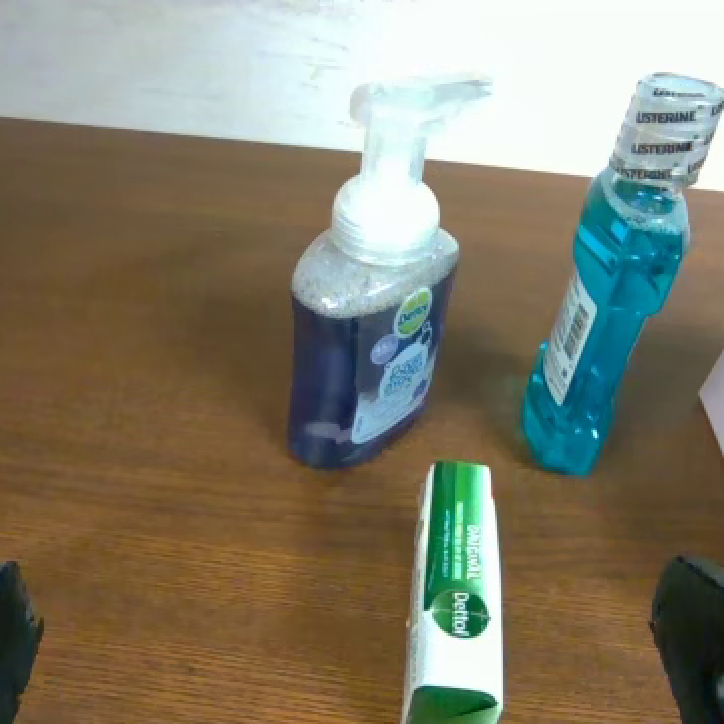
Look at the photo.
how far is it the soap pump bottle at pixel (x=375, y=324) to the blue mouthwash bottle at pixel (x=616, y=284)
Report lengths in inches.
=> 3.7 inches.
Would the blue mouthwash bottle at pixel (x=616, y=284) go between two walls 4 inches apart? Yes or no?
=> Yes.
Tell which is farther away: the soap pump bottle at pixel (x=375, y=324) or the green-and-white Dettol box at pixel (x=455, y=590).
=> The soap pump bottle.
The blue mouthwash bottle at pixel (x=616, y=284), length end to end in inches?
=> 7.0 inches.
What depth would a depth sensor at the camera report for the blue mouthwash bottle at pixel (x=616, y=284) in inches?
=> 9.9 inches.
